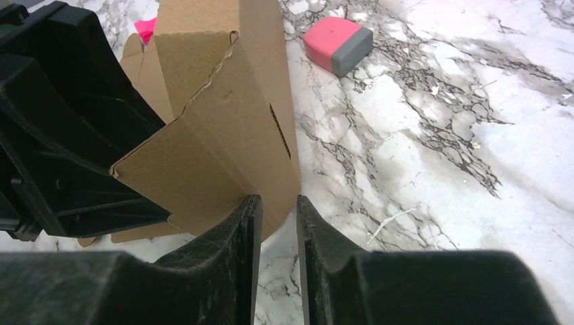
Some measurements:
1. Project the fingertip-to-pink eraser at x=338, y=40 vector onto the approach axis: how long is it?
0.157 m
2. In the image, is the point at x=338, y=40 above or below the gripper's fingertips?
Above
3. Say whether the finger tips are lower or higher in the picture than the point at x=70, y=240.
Higher
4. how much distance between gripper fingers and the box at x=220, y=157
0.045 m
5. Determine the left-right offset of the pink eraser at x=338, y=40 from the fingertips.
Right: 0.047 m
